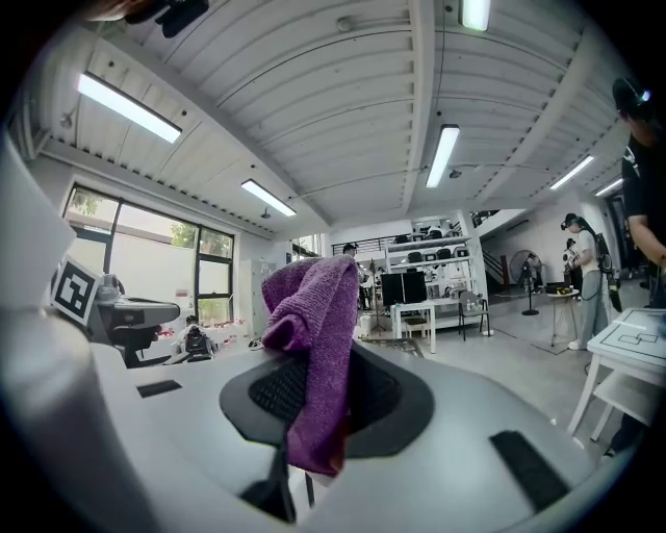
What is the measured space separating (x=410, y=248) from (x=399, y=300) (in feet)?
5.036

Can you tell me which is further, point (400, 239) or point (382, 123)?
point (400, 239)

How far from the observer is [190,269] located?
2697 millimetres

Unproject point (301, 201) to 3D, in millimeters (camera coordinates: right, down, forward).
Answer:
(-599, -1172, 2833)

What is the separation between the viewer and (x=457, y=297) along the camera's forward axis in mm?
2716

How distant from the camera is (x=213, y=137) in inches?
52.47

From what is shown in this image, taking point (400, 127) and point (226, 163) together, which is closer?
point (400, 127)

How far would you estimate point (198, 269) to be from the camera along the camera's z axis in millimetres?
2828

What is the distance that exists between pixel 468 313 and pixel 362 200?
3060mm

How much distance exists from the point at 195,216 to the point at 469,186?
228.47 inches

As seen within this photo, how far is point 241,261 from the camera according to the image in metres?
3.490

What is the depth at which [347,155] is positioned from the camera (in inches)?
79.24

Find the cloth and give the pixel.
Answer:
(317,313)

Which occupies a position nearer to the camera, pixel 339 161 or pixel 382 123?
pixel 382 123

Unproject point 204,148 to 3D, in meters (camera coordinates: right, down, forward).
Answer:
(-1.681, -1.507, 1.432)

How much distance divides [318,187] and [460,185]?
117.01 inches

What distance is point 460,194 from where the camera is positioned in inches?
113.69

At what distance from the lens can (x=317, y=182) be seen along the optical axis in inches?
102.53
